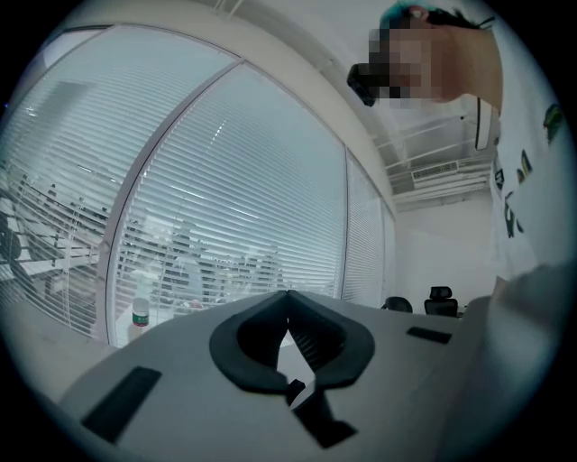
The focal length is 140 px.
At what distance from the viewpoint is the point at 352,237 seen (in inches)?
41.02

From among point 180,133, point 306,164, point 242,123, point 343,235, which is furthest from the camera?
point 343,235

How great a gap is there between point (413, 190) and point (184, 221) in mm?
3915

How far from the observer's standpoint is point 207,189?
43.0cm

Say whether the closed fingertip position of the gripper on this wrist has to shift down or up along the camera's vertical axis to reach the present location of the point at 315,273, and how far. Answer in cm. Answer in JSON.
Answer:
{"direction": "down", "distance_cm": 18.9}

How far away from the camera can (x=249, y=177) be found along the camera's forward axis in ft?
1.768

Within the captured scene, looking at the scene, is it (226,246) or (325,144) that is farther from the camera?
(325,144)

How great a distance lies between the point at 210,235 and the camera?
1.394 ft

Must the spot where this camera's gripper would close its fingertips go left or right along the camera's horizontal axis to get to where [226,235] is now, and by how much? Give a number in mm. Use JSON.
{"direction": "left", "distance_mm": 230}

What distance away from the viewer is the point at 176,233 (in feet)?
1.160

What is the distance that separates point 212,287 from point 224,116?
2.332ft

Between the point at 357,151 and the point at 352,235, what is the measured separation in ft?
3.829

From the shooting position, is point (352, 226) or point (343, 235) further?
point (352, 226)

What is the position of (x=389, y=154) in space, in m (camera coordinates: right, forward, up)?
(2.260, 2.428, 1.709)

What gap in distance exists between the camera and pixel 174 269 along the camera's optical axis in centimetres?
33.8

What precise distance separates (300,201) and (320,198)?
187mm

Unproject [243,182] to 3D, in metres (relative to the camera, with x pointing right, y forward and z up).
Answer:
(-0.183, 0.521, 0.194)

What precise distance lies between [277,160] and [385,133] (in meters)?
2.807

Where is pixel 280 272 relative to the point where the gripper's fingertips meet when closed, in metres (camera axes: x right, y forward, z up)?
(-0.044, 0.481, -0.133)

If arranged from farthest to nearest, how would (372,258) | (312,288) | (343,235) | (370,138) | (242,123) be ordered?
(370,138), (372,258), (343,235), (312,288), (242,123)

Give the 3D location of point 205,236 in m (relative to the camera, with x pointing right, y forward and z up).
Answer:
(-0.280, 0.413, -0.022)

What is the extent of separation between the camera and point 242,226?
0.502 meters

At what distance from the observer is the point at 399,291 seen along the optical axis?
2286 millimetres

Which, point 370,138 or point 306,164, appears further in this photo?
point 370,138

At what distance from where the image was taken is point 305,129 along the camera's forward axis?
831mm

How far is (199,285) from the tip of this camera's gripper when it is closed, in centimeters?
42.4

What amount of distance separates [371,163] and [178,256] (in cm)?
249.7
